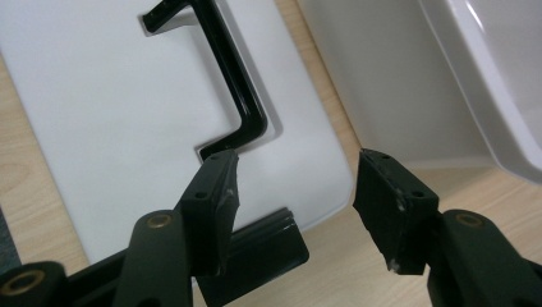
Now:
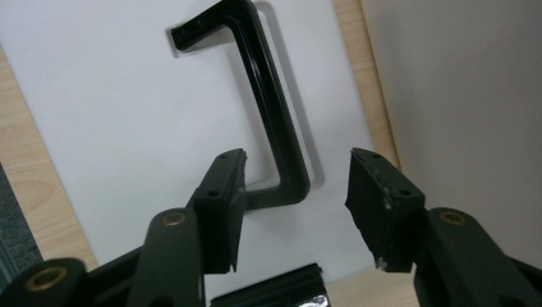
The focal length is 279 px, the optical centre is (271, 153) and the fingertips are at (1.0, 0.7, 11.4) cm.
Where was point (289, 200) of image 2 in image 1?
[251, 137]
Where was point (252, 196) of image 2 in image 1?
[219, 142]
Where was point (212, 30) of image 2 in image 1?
[177, 8]
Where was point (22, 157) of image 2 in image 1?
[2, 142]
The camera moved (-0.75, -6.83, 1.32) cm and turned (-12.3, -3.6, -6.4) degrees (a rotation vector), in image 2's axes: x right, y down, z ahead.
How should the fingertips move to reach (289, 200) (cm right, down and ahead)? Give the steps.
In image 1: (251, 137)
Lens distortion: small
With the camera's turn undone = (251, 137) rotated by (12.3, 3.6, 6.4) degrees = (274, 74)
Shift in y = 74 - 200 = -126 px
Pixels from centre = 74 - 153 = -79 px
Depth = (focal length * move down - pixels from centre * move ahead) / shift = (279 * (-6.83) - (-79) * 1.32) / (-126) = (-1905.57 - (-104.28)) / (-126) = -1801.29 / (-126) = 14.3 cm
Right of the camera = (x - centre x) * depth / focal length = (289 - 271) * 14.3 / 279 = 0.9 cm
Down from the camera = (y - centre y) * depth / focal length = (200 - 153) * 14.3 / 279 = 2.4 cm
From the fingertips = (right, down, depth) - fingertips = (0.9, 2.4, 14.3) - (1.0, 0.7, 11.4) = (-0.1, 1.7, 2.9) cm
If I closed now, would that point be between the fingertips? no
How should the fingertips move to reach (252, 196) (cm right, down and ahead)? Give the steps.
In image 1: (219, 142)
Lens distortion: small
With the camera's turn undone = (219, 142) rotated by (12.3, 3.6, 6.4) degrees = (241, 76)
Shift in y = 76 - 196 = -120 px
Pixels from centre = 76 - 153 = -77 px
Depth = (focal length * move down - pixels from centre * move ahead) / shift = (279 * (-6.83) - (-77) * 1.32) / (-120) = (-1905.57 - (-101.64)) / (-120) = -1803.93 / (-120) = 15.0 cm
Right of the camera = (x - centre x) * depth / focal length = (252 - 271) * 15.0 / 279 = -1.0 cm
Down from the camera = (y - centre y) * depth / focal length = (196 - 153) * 15.0 / 279 = 2.3 cm
From the fingertips = (right, down, depth) - fingertips = (-1.0, 2.3, 15.0) - (1.0, 0.7, 11.4) = (-2.0, 1.6, 3.6) cm
If I closed now, would that point be between the fingertips? no
